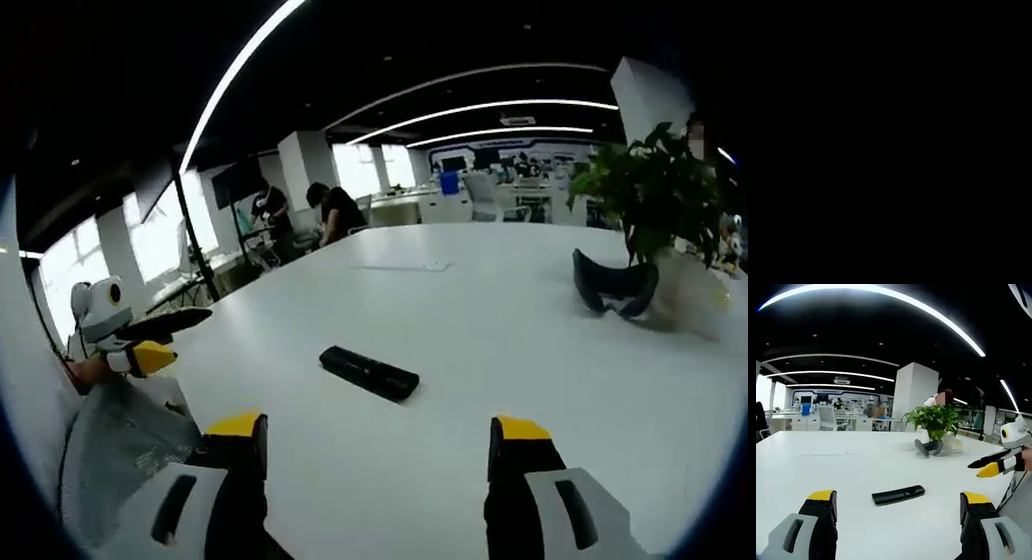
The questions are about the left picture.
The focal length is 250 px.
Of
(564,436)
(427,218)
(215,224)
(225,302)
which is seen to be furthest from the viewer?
(215,224)

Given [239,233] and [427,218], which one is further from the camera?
[427,218]

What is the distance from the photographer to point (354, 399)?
0.882 feet

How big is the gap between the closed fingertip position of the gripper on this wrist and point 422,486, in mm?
110

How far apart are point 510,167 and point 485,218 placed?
3638 mm

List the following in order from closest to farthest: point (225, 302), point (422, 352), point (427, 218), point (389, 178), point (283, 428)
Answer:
point (283, 428) → point (422, 352) → point (225, 302) → point (427, 218) → point (389, 178)

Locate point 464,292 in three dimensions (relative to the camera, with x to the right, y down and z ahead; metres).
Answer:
(0.168, -0.009, 0.446)

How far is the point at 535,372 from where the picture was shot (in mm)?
233

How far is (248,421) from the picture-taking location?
88 mm

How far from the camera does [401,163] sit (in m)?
5.464

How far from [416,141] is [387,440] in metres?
6.672

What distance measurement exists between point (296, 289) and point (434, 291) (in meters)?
0.394

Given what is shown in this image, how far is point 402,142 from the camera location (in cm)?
532.3

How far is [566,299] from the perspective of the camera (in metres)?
0.334

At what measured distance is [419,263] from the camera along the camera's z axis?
649mm

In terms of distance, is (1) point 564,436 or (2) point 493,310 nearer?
(1) point 564,436

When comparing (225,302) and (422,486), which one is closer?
(422,486)

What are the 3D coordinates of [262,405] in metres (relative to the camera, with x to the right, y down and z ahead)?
(-0.152, 0.146, 0.282)

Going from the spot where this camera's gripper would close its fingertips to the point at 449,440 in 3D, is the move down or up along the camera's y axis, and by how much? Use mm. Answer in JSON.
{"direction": "down", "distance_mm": 78}

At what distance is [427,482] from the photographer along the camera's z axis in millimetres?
159

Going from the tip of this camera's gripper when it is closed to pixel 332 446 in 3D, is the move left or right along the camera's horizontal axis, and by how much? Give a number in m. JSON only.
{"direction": "left", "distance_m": 0.055}

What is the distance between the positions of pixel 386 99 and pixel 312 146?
1.448m

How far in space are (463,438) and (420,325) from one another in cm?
20.9

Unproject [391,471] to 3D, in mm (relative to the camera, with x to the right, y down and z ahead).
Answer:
(14, 154, 177)

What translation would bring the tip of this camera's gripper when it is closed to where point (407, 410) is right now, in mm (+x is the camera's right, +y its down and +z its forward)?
(22, 65, 112)

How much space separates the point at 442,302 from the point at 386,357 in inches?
6.51

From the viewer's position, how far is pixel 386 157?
5226mm
